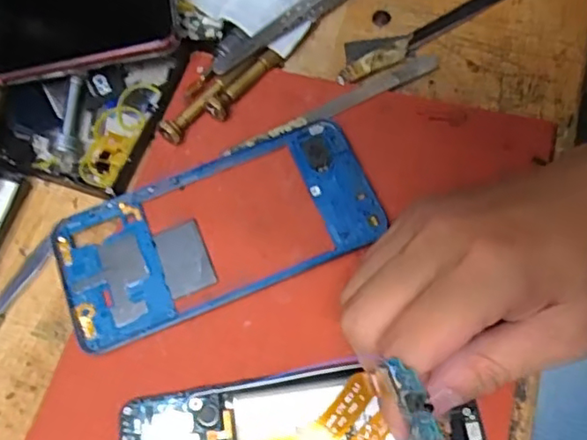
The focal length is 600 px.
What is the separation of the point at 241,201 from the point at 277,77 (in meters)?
0.078

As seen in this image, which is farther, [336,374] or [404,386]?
[336,374]

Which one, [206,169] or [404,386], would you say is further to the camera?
[206,169]

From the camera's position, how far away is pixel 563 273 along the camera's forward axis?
21.7cm

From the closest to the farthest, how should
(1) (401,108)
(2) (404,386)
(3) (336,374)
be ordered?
(2) (404,386) → (3) (336,374) → (1) (401,108)

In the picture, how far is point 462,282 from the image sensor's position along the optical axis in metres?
0.209

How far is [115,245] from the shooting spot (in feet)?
0.990

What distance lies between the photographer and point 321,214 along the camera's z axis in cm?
30.2

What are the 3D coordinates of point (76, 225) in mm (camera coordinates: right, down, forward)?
(-110, 3, 305)

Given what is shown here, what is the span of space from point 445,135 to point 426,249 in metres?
0.105

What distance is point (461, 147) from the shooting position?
1.023 feet

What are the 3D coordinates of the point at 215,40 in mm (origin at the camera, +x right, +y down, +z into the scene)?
(-44, -100, 336)

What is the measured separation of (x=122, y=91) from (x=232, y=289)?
0.438 feet

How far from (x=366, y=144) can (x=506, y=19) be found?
11.9 cm

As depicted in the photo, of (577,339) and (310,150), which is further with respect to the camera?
(310,150)

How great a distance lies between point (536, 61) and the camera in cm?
33.3

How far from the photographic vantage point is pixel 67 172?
324 mm

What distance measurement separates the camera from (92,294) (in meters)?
0.292

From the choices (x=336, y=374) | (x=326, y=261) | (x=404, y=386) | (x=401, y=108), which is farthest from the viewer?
(x=401, y=108)

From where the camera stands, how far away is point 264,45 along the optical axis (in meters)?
0.336

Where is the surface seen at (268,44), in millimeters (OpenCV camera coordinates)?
(-14, -99, 337)

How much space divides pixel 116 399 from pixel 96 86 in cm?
17.3

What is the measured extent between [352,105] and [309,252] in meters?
0.086
